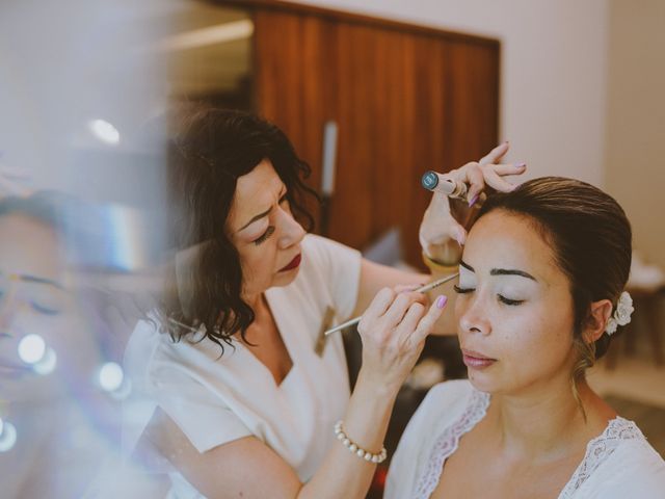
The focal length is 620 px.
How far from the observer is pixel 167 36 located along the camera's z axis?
0.78m

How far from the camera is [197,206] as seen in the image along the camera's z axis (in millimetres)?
801

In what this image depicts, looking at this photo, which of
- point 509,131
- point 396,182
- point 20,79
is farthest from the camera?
point 396,182

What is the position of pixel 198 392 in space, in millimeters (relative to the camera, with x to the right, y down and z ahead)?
(-196, 210, 906)

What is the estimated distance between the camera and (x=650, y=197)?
73cm

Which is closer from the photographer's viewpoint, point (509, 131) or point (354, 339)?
point (509, 131)

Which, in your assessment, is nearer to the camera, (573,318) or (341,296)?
(573,318)

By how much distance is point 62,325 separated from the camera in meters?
0.64

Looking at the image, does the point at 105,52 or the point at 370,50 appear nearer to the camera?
the point at 105,52

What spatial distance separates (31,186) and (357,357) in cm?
67

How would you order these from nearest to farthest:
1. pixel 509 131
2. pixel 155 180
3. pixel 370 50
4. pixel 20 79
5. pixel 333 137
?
pixel 20 79, pixel 155 180, pixel 509 131, pixel 333 137, pixel 370 50

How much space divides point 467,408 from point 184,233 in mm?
586

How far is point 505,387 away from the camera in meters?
0.81

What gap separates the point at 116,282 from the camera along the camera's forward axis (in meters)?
0.69

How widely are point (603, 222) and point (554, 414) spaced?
0.94ft

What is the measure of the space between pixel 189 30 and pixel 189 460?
66 cm

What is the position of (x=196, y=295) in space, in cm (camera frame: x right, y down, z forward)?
(-18, 6, 83)

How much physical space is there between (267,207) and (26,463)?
0.43 metres

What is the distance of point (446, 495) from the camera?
0.96 meters

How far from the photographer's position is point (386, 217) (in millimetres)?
1470

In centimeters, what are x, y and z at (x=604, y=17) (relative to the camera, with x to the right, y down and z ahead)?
(33, -28, 75)

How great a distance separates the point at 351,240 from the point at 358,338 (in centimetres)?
41

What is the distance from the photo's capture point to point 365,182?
1794mm
